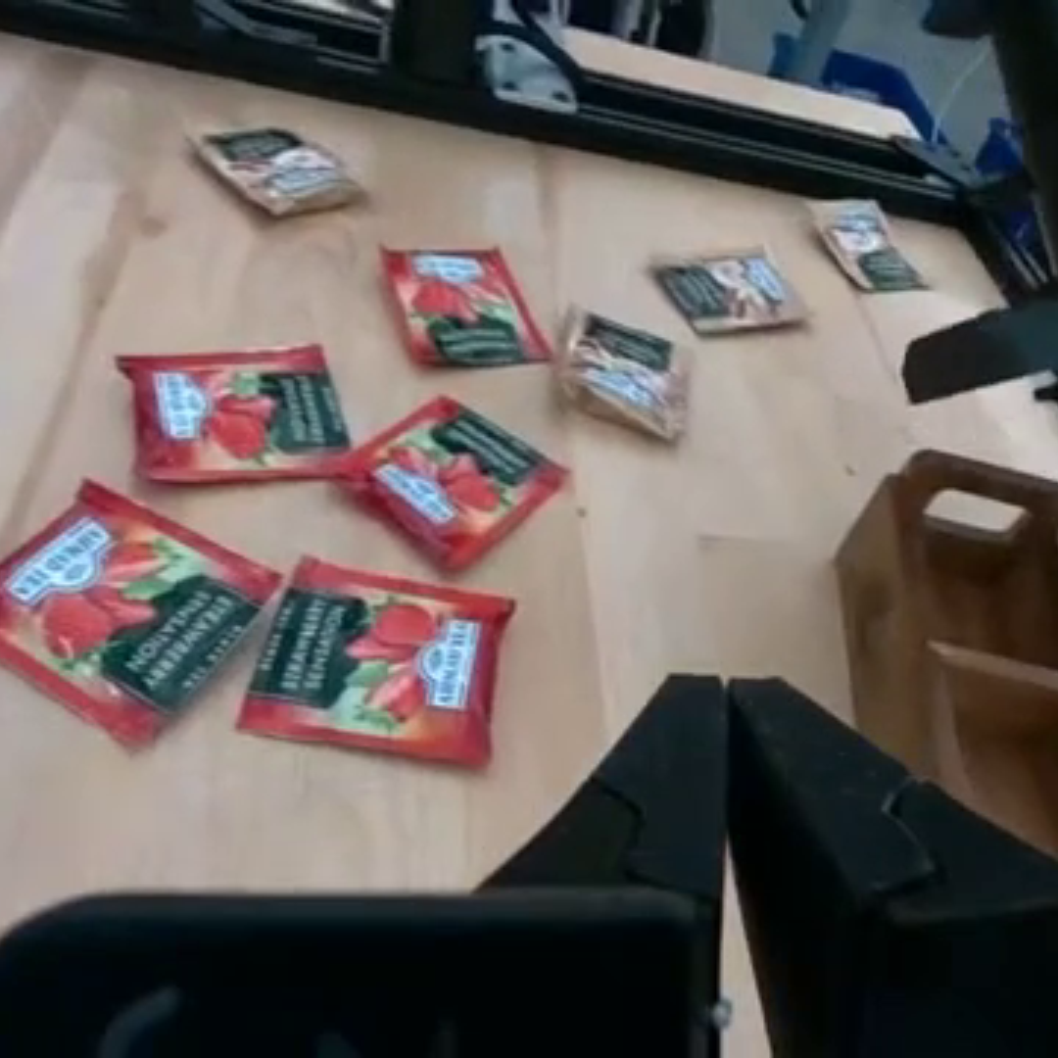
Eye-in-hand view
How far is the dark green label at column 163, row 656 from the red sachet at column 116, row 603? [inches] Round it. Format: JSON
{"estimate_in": 1}
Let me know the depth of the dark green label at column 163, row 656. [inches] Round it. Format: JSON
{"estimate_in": 11}
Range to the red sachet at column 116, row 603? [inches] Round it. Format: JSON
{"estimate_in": 11}
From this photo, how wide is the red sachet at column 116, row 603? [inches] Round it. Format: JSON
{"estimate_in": 3}
